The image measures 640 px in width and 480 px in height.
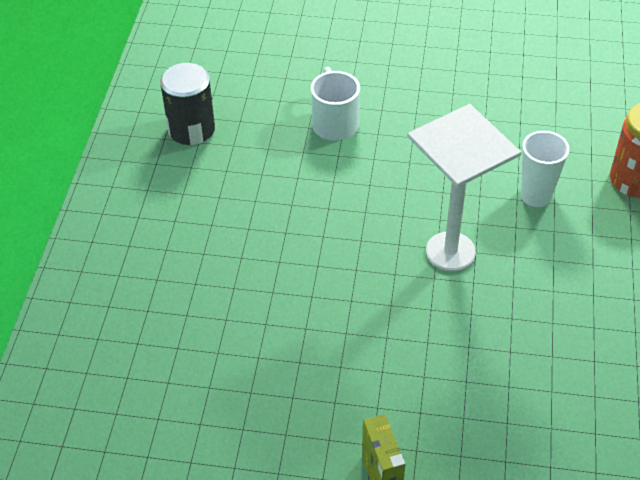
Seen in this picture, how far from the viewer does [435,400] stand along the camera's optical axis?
142.9 centimetres

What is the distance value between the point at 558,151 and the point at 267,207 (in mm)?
430

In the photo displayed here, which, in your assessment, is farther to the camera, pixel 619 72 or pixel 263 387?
pixel 619 72

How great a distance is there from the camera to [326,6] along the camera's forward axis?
1.949m

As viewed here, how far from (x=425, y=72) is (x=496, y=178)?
25.7 centimetres

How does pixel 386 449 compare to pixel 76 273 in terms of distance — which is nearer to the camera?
pixel 386 449

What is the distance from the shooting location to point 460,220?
4.991 ft

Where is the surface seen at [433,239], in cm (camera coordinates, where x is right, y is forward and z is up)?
(16.2, 159.3, 0.1)

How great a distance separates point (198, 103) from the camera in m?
1.668

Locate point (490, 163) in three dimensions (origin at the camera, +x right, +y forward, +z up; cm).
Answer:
(21.3, 139.2, 9.5)

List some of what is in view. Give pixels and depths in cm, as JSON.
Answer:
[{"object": "box", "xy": [381, 450], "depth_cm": 128.4}, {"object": "cup", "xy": [542, 166], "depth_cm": 156.3}]

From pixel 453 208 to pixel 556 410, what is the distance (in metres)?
0.298

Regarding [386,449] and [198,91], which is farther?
[198,91]

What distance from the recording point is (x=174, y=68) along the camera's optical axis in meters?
1.683

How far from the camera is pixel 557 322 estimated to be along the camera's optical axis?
1.506m

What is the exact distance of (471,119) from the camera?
1.443 metres

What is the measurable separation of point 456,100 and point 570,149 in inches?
7.91

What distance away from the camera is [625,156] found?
5.258 ft
